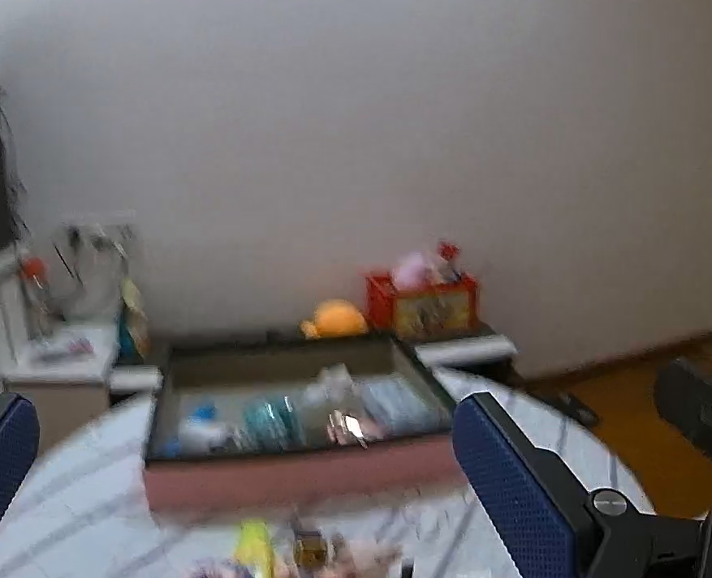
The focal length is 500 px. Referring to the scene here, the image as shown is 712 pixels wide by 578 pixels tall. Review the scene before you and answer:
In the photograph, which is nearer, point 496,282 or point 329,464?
point 329,464

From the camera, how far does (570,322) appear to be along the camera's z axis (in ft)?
6.436

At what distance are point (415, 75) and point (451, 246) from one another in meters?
0.577

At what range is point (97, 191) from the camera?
135.5 cm

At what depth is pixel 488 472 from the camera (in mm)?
98

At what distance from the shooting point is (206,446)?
0.383m

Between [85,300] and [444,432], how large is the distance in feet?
4.480

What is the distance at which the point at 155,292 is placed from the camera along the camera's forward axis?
1.486m

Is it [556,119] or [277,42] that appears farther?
[556,119]

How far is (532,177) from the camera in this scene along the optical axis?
174.1cm

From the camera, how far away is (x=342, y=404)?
1.566ft

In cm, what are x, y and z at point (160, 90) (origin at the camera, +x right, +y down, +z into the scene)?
(-56.8, -59.8, 132.9)

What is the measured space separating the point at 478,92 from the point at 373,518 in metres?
1.552

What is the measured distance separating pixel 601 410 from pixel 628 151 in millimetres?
1046

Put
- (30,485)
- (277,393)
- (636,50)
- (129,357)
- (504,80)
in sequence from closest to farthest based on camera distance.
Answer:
(30,485) < (277,393) < (129,357) < (504,80) < (636,50)

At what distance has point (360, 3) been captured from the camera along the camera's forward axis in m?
1.421

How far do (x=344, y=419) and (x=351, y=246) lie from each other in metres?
1.208

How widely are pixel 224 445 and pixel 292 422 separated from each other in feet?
0.233

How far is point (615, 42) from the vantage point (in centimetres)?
171.7

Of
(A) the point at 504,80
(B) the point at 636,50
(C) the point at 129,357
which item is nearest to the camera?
(C) the point at 129,357

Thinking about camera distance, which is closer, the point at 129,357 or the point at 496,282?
the point at 129,357

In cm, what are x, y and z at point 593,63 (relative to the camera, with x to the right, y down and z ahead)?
(100.8, -85.4, 170.8)

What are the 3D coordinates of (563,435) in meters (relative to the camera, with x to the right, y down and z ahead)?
(0.219, 0.150, 0.470)
